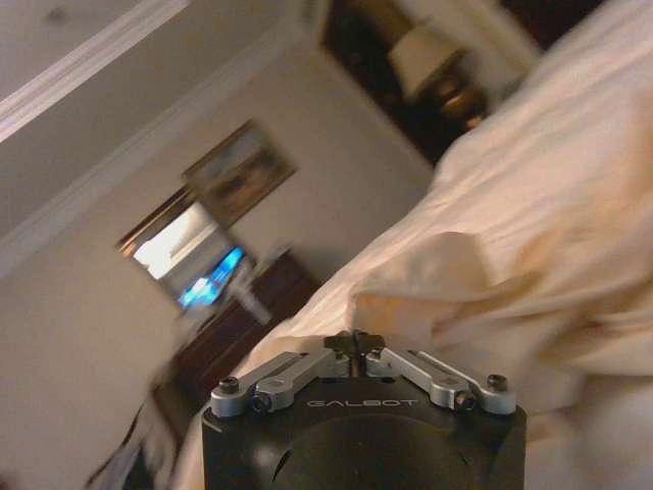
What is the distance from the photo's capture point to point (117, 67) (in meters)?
2.650

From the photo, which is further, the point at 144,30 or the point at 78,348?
the point at 78,348

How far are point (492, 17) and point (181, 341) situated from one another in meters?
2.931

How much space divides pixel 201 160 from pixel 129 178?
63.2 cm

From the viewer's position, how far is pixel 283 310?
3039mm

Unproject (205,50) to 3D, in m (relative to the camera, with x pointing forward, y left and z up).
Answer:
(3.256, 1.006, 1.625)

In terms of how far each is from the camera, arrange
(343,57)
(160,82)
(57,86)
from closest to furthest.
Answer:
1. (57,86)
2. (160,82)
3. (343,57)

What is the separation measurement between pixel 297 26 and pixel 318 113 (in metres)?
0.880

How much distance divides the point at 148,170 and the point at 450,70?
257.5cm

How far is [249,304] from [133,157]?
172.7cm

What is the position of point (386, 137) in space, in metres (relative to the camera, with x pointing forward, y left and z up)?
(3.884, -0.554, 1.088)

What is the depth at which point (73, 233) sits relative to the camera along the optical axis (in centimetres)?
334.9

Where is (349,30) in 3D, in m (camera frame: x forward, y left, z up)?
(3.490, -0.179, 1.918)

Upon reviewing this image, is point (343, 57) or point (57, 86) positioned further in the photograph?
point (343, 57)

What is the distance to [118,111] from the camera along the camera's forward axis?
304.2 centimetres

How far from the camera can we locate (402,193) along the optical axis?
384.8 centimetres

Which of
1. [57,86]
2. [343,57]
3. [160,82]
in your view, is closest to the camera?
[57,86]

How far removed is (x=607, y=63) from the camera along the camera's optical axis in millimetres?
821

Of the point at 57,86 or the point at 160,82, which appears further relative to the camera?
the point at 160,82

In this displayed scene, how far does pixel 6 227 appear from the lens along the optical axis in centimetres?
313.6

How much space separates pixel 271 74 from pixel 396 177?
59.97 inches

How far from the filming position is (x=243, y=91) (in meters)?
3.702

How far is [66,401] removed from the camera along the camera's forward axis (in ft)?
10.549
